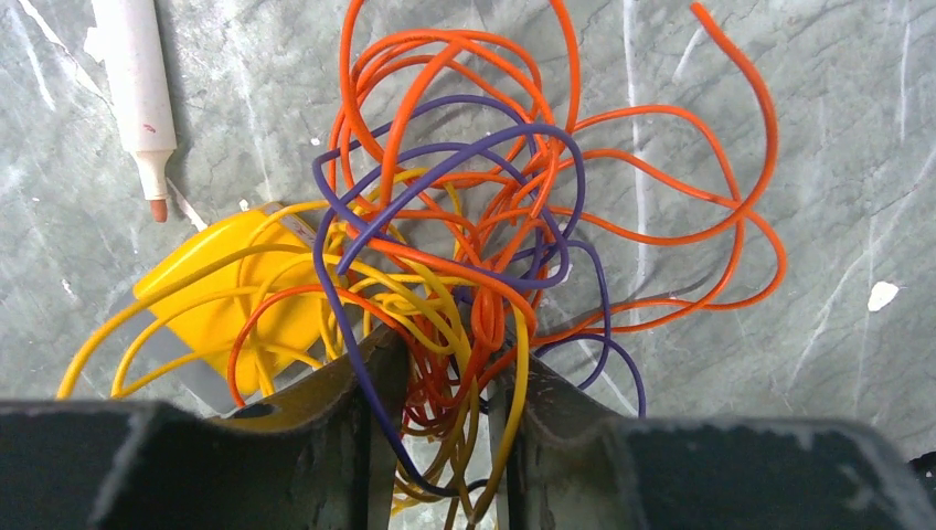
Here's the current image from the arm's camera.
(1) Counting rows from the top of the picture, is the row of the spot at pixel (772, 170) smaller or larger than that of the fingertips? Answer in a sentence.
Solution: The row number is smaller for the spot at pixel (772, 170).
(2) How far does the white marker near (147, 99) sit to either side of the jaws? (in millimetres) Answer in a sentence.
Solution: The horizontal offset in the image from the tool tip to the white marker near (147, 99) is 77 mm to the left.
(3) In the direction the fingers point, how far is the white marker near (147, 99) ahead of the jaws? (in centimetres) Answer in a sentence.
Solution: The remaining forward travel before the fingers are even with the white marker near (147, 99) is 2.9 cm.
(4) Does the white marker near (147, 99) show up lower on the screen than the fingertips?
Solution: No.
